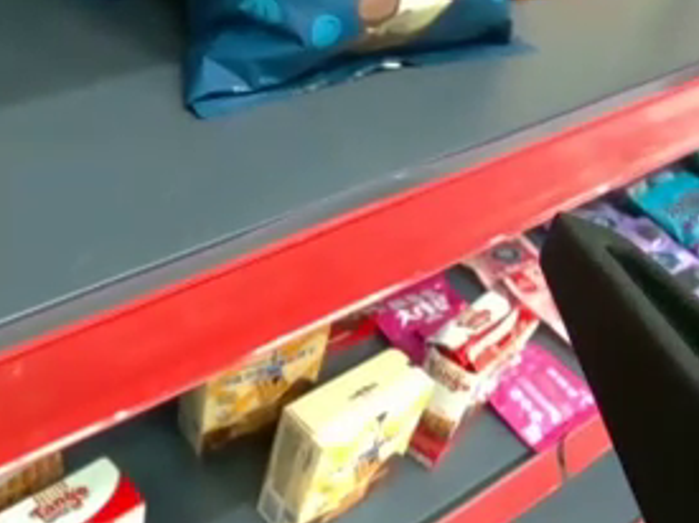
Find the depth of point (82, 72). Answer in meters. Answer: approximately 0.404 m
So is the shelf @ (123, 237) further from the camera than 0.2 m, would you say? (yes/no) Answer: yes
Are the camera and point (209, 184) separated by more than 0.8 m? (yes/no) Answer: no
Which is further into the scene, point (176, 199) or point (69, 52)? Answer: point (69, 52)
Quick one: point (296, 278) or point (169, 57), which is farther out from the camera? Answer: point (169, 57)
